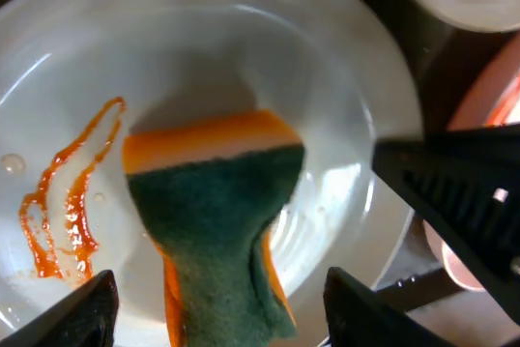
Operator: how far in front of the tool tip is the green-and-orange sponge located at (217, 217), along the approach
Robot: 0.008 m in the pointing direction.
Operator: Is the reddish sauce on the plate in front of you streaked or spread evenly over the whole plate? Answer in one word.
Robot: Streaked
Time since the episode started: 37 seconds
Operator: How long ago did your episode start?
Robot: 37 seconds ago
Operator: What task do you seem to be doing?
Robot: Wiping a dirty plate
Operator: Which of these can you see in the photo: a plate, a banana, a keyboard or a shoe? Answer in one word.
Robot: Plate
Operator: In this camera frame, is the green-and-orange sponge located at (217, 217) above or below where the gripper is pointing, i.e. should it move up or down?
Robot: Nudge it up.
